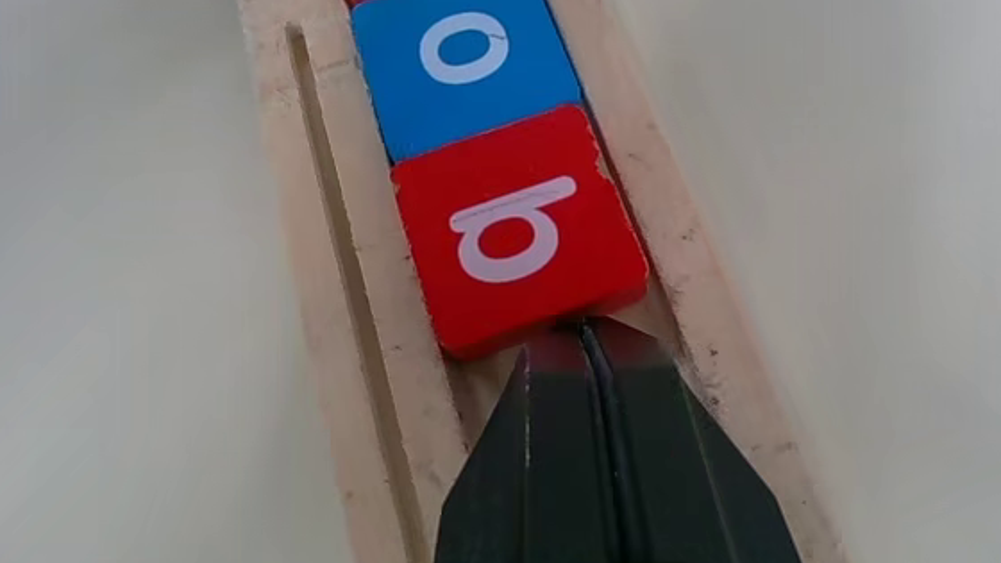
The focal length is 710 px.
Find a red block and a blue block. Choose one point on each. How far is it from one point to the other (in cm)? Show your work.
Red block: at (517, 227), depth ≈ 10.0 cm
Blue block: at (462, 49), depth ≈ 11.3 cm
Gap across the image ≈ 3.1 cm
Depth gap = 11.3 - 10.0 = 1.3 cm
Distance = √(gap across the image² + depth gap²) = √(3.1² + 1.3²) = 3.4 cm
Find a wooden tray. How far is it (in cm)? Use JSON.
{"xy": [406, 410], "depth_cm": 10.2}
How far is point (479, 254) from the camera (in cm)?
9.9
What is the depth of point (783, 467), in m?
0.093
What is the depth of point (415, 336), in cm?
10.3
